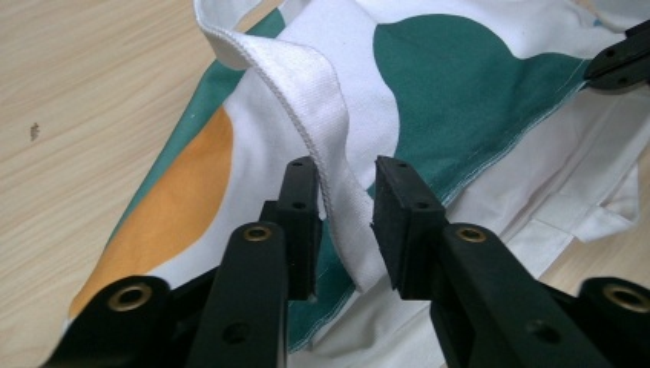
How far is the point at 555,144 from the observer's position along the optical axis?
22.7 cm

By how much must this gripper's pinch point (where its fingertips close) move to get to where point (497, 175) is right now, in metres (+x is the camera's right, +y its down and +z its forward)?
(0.100, -0.013, 0.097)

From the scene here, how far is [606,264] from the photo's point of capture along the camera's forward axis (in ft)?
0.734

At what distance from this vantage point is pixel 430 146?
0.202 m

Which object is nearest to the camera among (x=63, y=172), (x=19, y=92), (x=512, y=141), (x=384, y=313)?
(x=384, y=313)

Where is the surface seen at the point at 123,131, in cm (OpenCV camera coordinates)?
(-15.1, -4.0, 24.8)

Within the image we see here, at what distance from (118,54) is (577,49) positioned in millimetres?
359

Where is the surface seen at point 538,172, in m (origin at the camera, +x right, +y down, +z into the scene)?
(0.142, -0.008, 0.219)

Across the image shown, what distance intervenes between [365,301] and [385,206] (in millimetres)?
97

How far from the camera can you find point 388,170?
4.03 inches

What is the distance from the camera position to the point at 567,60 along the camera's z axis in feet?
0.759

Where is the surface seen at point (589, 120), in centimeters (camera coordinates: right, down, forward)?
(19.2, -4.6, 23.9)

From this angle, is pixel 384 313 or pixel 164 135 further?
pixel 164 135

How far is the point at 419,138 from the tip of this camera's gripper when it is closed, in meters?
0.106

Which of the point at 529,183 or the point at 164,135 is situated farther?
the point at 164,135

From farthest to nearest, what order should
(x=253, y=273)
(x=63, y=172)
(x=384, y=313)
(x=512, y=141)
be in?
(x=63, y=172) > (x=512, y=141) > (x=384, y=313) > (x=253, y=273)

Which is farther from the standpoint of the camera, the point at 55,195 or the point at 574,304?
the point at 55,195

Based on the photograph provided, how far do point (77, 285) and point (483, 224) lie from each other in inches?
9.78

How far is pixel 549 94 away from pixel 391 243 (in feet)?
0.670

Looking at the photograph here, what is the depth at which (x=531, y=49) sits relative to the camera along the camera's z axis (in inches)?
9.35

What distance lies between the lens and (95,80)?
0.267 m

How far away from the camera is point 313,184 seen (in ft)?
0.312

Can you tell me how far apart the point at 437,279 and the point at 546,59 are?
0.232m

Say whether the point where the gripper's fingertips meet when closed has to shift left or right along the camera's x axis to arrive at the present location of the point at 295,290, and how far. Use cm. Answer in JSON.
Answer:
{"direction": "left", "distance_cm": 1.7}

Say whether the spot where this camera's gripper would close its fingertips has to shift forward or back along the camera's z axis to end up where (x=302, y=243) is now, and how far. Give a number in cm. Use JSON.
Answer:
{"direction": "back", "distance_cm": 3.2}

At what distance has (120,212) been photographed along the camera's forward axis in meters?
0.221

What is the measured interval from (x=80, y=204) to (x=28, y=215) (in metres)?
0.032
